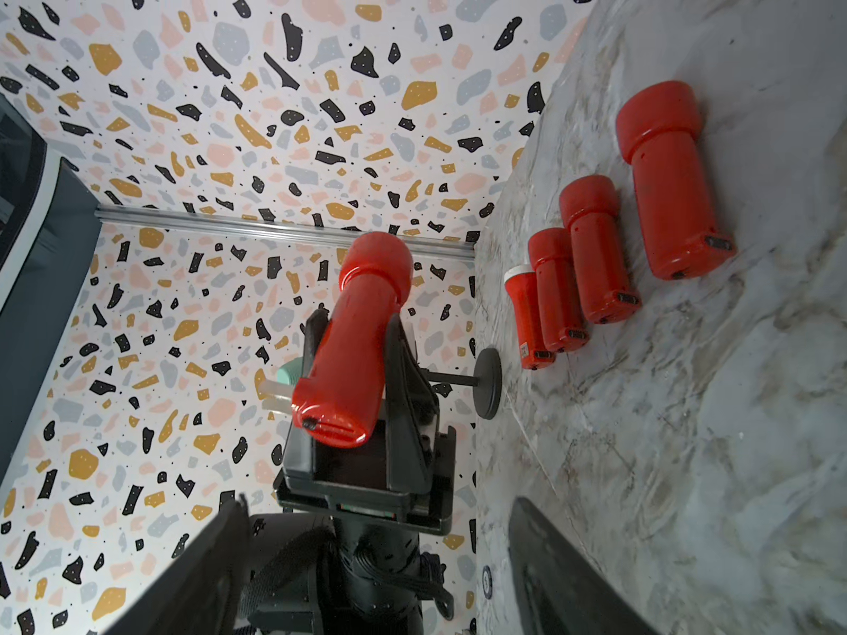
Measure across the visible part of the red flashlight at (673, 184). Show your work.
Physical span ≈ 12.4 cm
Edges: (648, 87), (697, 276)
Span in pixels = √((697 − 648)² + (276 − 87)²) = 195 px
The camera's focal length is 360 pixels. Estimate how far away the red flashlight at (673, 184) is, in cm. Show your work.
Distance = focal length × physical span / span in pixels = 360 × 12.4 / 195 = 22.9 cm
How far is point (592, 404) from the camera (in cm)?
33.0
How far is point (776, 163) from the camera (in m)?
0.19
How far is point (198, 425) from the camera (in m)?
0.77
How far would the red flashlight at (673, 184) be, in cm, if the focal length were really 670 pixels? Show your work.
Distance = focal length × physical span / span in pixels = 670 × 12.4 / 195 = 42.6 cm
